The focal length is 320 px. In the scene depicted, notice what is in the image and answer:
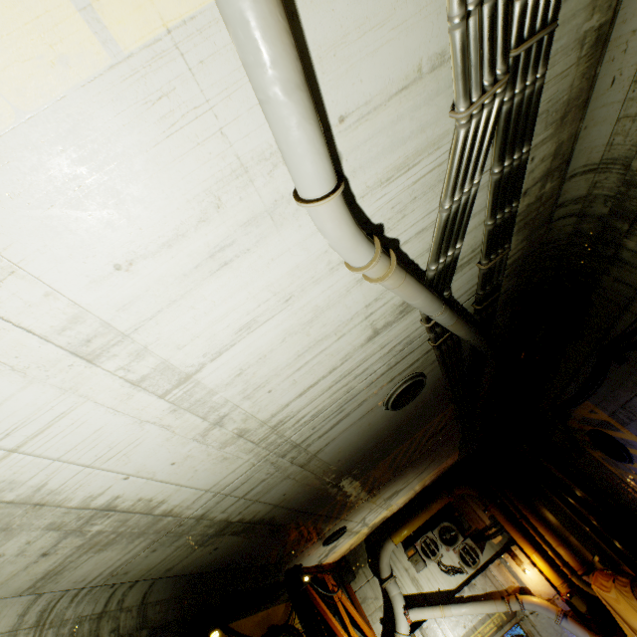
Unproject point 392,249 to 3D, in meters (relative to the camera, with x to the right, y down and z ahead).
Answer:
(0.67, -0.63, 2.90)

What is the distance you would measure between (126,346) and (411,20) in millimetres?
2589

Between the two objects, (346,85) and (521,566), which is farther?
(521,566)

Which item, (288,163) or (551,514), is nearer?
(288,163)

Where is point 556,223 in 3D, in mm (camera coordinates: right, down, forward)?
(3231, -1288, 4316)

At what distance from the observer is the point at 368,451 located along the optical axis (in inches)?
246

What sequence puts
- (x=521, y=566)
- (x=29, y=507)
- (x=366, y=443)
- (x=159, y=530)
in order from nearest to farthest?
(x=29, y=507) < (x=159, y=530) < (x=366, y=443) < (x=521, y=566)

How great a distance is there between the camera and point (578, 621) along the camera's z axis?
9984 mm

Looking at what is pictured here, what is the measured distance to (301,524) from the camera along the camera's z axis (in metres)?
6.88

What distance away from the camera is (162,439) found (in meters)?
2.84

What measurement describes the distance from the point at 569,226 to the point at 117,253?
210 inches

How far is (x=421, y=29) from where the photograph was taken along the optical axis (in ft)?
6.04

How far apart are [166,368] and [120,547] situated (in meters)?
2.75

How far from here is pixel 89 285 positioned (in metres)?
1.75

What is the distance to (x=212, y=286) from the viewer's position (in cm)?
215

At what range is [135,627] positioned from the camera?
14.2 ft

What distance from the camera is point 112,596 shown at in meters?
4.11

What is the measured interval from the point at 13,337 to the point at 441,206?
3.07 m

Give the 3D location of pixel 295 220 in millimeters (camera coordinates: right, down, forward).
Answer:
(-160, -670, 2176)

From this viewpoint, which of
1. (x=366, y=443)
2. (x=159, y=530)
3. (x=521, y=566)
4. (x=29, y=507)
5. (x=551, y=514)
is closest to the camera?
(x=29, y=507)

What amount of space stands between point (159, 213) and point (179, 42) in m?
0.75

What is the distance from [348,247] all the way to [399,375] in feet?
10.00
